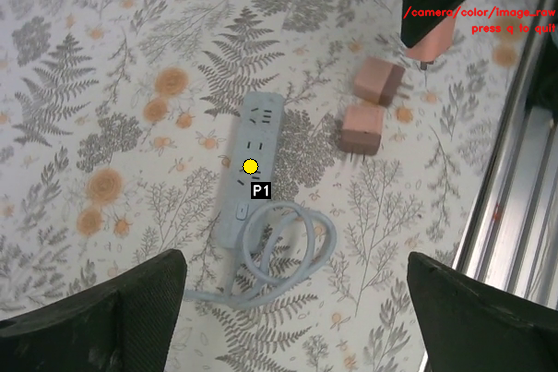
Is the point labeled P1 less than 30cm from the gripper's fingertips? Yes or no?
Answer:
Yes
